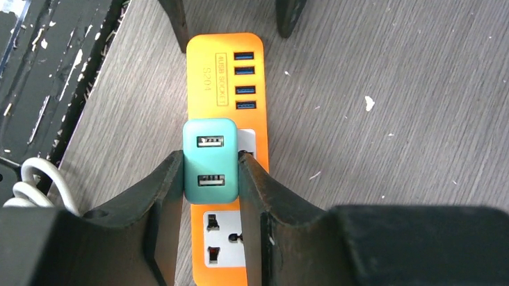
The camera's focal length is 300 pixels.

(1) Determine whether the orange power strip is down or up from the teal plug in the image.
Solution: up
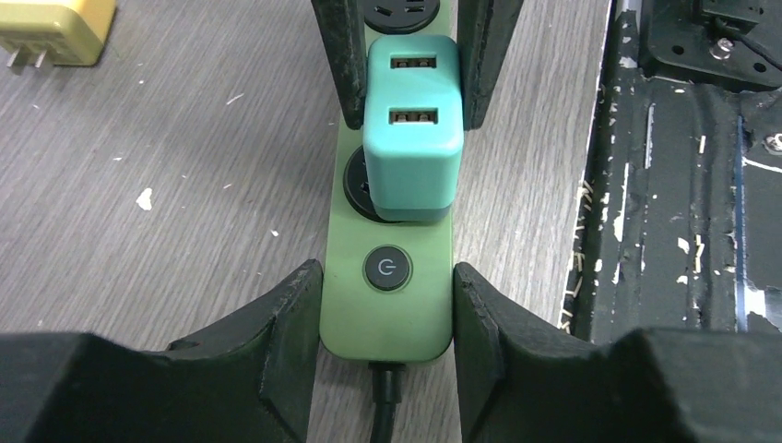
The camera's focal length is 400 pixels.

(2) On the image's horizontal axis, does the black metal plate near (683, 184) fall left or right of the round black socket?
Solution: right
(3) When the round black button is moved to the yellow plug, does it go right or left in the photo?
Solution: left
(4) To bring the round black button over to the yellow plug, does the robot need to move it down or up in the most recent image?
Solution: up
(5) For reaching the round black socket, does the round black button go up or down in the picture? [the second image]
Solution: up
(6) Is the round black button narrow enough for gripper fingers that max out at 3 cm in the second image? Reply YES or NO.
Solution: YES.
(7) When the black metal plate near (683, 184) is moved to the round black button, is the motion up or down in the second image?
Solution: down
